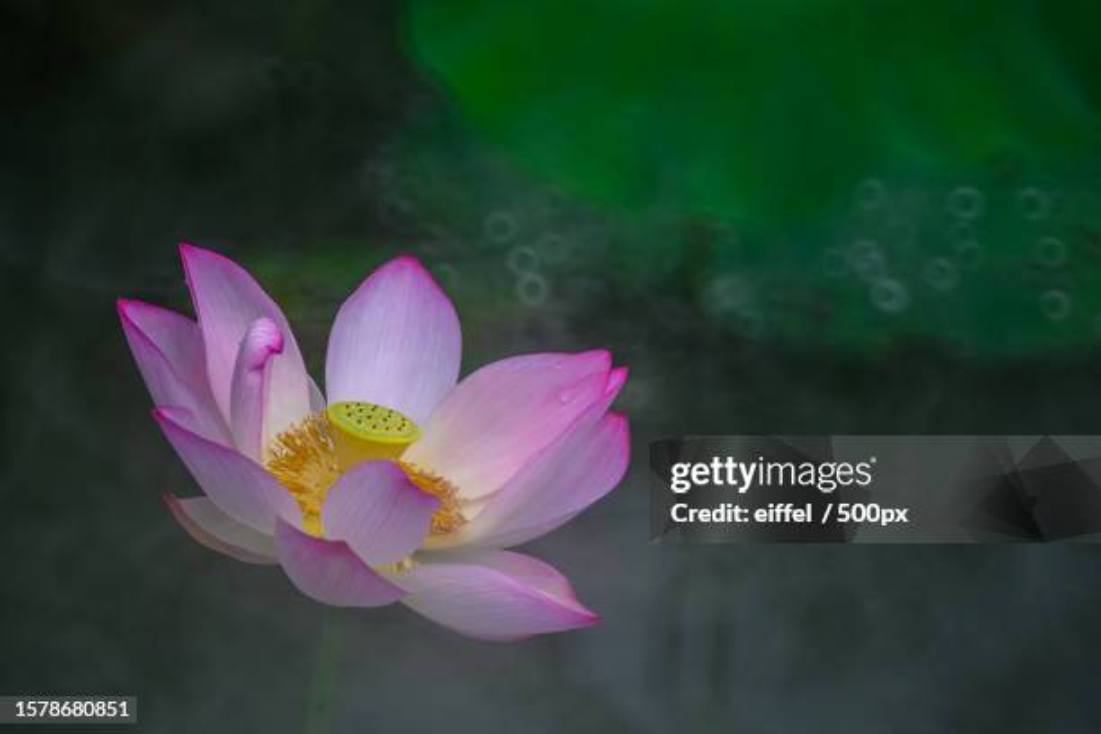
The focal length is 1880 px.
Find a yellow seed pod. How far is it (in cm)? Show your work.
Position in the image: (369, 432)
Opposite edges: (331, 429), (420, 436)
Span in pixels = √((420 - 331)² + (436 - 429)²) = 89 px
Actual span ≈ 3.4 cm
Distance = focal length × actual span / span in pixels = 1880 × 3.4 / 89 = 71.8 cm
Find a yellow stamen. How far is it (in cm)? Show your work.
Position in the image: (348, 448)
Opposite edges: (272, 443), (456, 488)
Span in pixels = √((456 - 272)² + (488 - 443)²) = 189 px
Actual span ≈ 7.3 cm
Distance = focal length × actual span / span in pixels = 1880 × 7.3 / 189 = 72.6 cm
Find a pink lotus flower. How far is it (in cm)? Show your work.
Position in the image: (378, 447)
Opposite edges: (126, 339), (569, 519)
Span in pixels = √((569 - 126)² + (519 - 339)²) = 478 px
Actual span ≈ 17.8 cm
Distance = focal length × actual span / span in pixels = 1880 × 17.8 / 478 = 70.0 cm
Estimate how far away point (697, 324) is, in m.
0.922
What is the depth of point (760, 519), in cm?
86.4
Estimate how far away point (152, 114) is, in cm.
94.0
